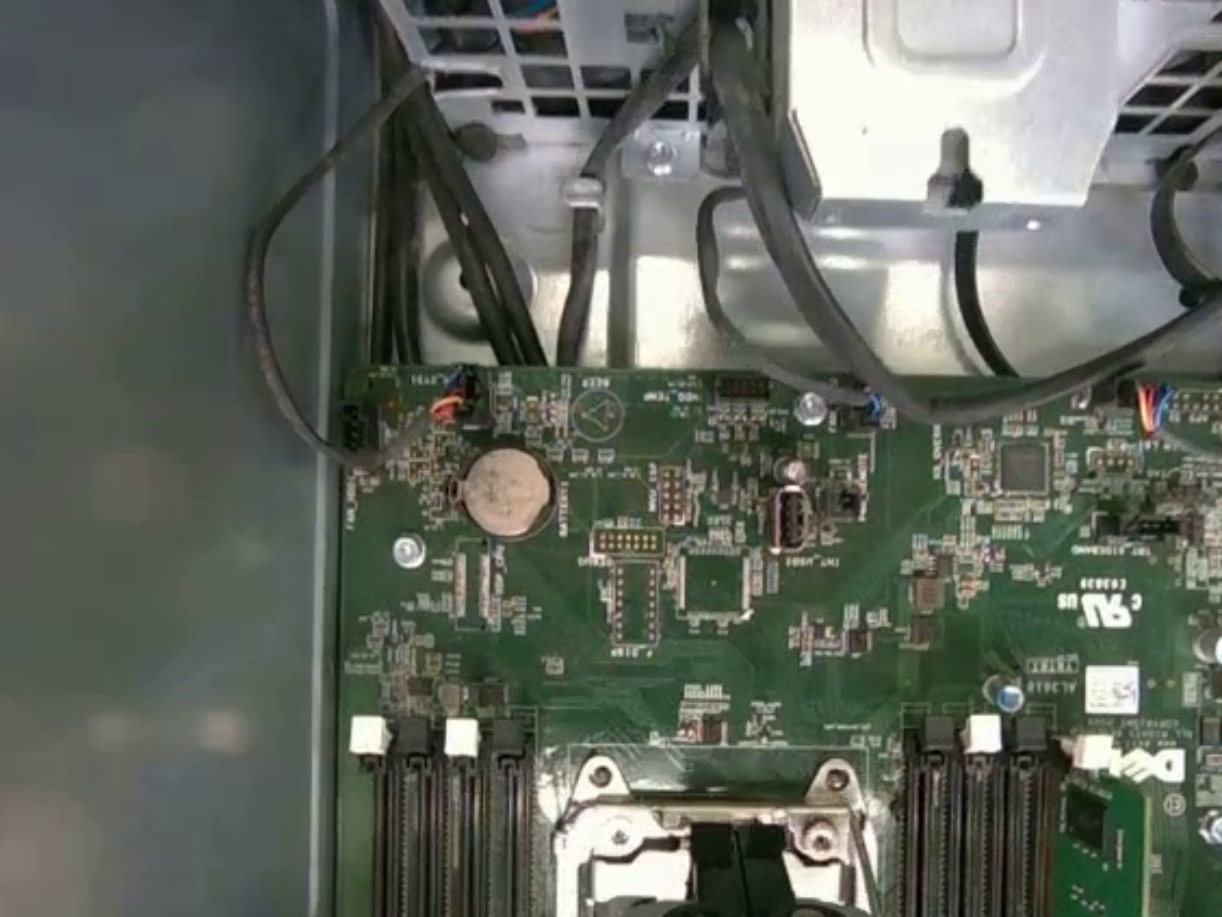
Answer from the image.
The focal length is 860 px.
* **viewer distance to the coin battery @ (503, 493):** 198 millimeters
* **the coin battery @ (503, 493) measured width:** 21 millimeters
